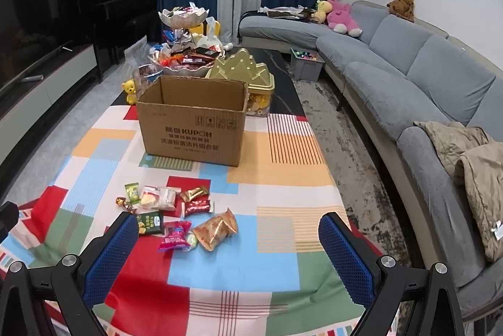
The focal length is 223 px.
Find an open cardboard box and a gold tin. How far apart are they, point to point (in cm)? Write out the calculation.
Open cardboard box: pixel (191, 124), depth ≈ 44.6 cm
Gold tin: pixel (243, 72), depth ≈ 59.9 cm
Difference in the image plane ≈ 20.2 cm
Depth difference = 59.9 − 44.6 = 15.3 cm
Total distance = √(difference in the image plane² + depth difference²) = √(20.2² + 15.3²) = 25.3 cm
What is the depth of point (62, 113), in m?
1.384
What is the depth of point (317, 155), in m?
0.553
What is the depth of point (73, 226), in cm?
36.4
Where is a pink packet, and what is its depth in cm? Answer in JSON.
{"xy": [175, 236], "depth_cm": 34.2}
